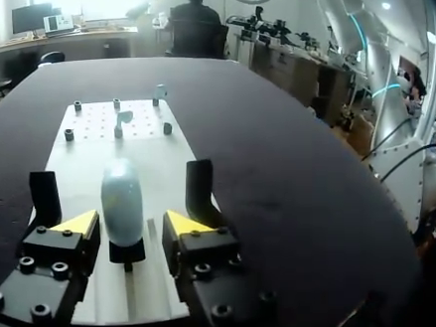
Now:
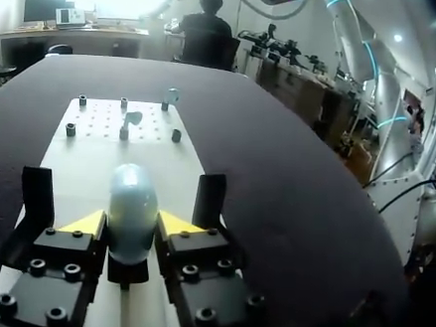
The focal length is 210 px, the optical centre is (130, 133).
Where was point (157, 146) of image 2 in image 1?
[150, 141]
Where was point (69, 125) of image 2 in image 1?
[67, 131]
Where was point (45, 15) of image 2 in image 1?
[33, 25]
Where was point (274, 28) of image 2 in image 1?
[261, 10]
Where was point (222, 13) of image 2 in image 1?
[208, 1]
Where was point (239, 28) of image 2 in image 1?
[227, 14]
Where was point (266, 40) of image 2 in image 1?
[255, 23]
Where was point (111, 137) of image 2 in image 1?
[107, 137]
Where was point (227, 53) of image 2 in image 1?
[217, 40]
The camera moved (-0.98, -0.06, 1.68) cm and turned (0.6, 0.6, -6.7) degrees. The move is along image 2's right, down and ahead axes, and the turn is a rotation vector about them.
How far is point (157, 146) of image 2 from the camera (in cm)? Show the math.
In image 1: (150, 141)
Lens distortion: small
With the camera's turn undone = (150, 141) rotated by (-0.6, -0.6, 6.7) degrees = (147, 145)
Shift in x = 147 - 157 = -10 px
Pixels from centre = 147 - 130 = 17 px
Depth = (focal length * move right - pixels from centre * move ahead) / shift = (210 * (-0.98) - 17 * 1.68) / (-10) = (-205.8 - 28.56) / (-10) = -234.36 / (-10) = 23.4 cm
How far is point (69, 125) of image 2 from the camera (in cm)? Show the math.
In image 1: (67, 131)
Lens distortion: small
With the camera's turn undone = (67, 131) rotated by (-0.6, -0.6, 6.7) degrees = (65, 126)
Shift in x = 65 - 69 = -4 px, too small to triangulate
Depth ≈ 22.8 cm
